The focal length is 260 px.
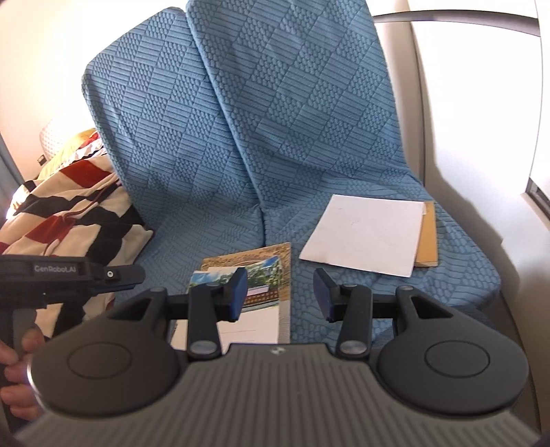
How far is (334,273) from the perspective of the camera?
1.297 ft

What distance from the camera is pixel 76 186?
624 mm

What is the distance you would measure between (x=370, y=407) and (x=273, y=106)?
1.678 feet

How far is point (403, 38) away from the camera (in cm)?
43.1

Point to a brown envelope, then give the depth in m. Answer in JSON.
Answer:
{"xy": [428, 241], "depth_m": 0.364}

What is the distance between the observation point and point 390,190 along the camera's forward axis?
0.49m

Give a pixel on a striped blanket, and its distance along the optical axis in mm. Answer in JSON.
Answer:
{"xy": [69, 213], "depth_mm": 507}

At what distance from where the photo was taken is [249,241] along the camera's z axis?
53.1cm

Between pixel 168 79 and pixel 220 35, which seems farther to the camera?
pixel 168 79

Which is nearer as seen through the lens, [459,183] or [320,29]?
[320,29]

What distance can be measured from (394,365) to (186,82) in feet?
1.86

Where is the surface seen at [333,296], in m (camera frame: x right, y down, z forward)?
(0.021, 0.032, 0.094)

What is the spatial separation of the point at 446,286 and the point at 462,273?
3.9 centimetres

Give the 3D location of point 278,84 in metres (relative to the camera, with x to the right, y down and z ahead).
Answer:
(-0.001, -0.256, 0.456)

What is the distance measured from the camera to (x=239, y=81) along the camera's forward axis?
44.7cm

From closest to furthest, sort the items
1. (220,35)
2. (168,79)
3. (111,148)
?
(220,35) → (168,79) → (111,148)

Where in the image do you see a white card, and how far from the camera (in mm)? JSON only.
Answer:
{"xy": [364, 234], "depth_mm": 420}

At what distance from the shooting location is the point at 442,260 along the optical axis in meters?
0.34

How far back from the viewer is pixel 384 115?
0.48m

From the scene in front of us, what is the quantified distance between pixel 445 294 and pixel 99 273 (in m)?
0.40
